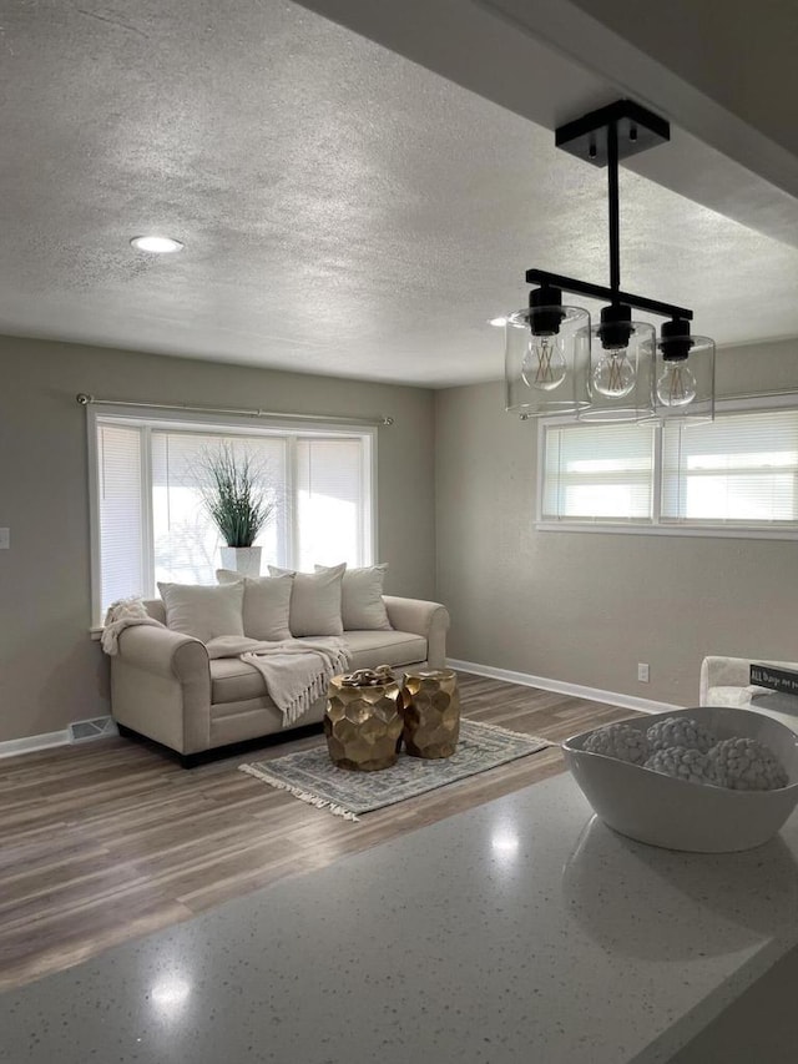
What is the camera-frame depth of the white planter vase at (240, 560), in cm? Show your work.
Opposite edges: (220, 561), (261, 561)
True size across the line of sight ≈ 26.6 cm
Size in the image = 261 − 220 = 41 px
Focal length ≈ 820 px
Depth = focal length × true size / size in the image = 820 × 26.6 / 41 = 532.0 cm
